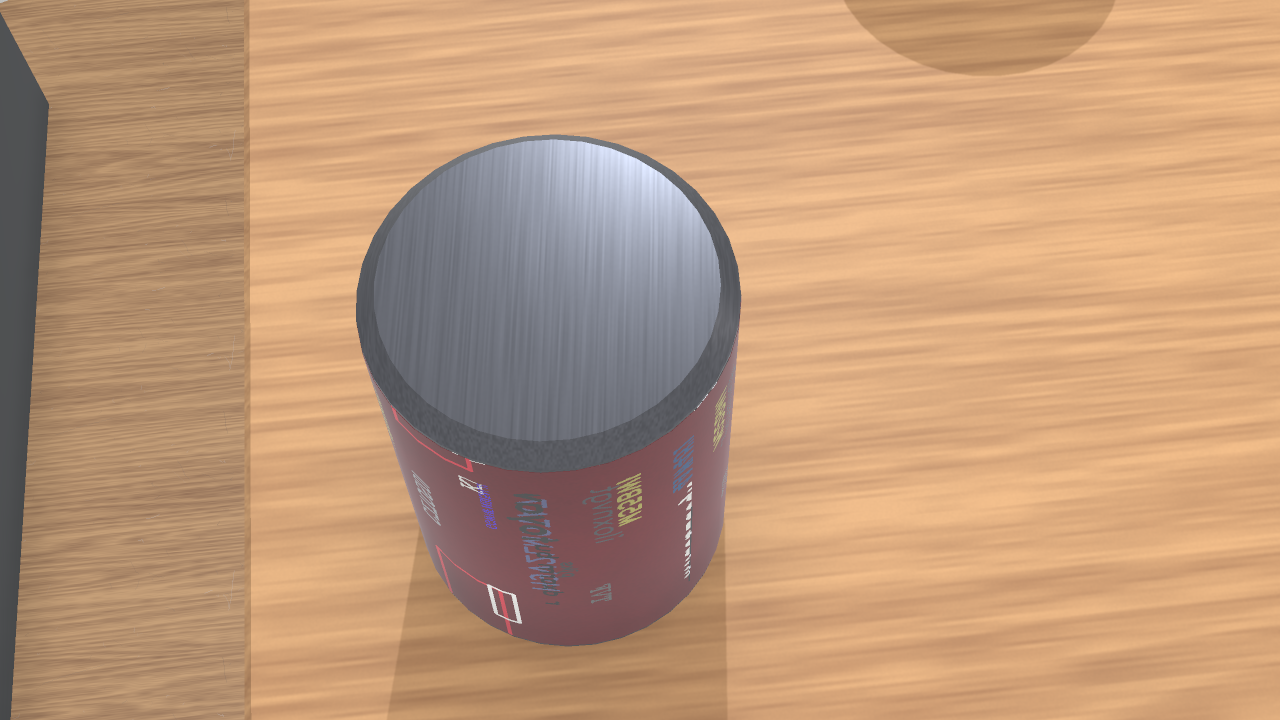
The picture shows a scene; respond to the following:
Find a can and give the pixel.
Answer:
(557, 380)

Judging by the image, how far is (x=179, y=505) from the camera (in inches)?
49.38

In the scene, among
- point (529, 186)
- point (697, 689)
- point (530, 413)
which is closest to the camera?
point (530, 413)

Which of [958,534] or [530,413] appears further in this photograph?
[958,534]

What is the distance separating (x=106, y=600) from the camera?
1222 mm

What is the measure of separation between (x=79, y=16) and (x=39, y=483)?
428mm

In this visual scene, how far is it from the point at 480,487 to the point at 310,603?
0.349 ft

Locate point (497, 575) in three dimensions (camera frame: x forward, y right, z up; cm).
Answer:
(37.2, -3.1, -4.6)

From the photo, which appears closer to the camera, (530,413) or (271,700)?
(530,413)

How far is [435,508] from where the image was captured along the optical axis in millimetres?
358

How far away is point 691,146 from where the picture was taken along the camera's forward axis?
0.477m

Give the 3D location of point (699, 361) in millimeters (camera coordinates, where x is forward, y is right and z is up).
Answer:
(322, 11, 0)

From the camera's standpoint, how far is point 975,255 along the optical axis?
0.460 m

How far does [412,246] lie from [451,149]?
0.484 feet

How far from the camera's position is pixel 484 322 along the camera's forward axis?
12.85 inches

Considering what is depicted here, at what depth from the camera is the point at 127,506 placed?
4.116ft

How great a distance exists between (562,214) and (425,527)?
0.087 meters

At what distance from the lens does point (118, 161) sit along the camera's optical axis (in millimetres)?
1392
